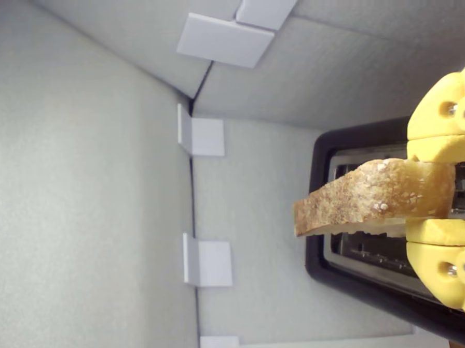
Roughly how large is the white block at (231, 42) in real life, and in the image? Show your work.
Actual span ≈ 12.8 cm
Endpoints: (182, 32), (265, 50)
Span in the image = √((265 − 182)² + (50 − 32)²) = 85 px
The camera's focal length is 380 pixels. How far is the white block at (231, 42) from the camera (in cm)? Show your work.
Depth = focal length × actual span ÷ span in the image = 380 × 12.8 ÷ 85 = 57.2 cm
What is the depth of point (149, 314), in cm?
48.1
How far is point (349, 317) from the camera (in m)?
0.692
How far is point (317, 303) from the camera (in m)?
0.685
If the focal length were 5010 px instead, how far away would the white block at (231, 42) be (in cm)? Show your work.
Depth = focal length × actual span ÷ span in the image = 5010 × 12.8 ÷ 85 = 754.4 cm
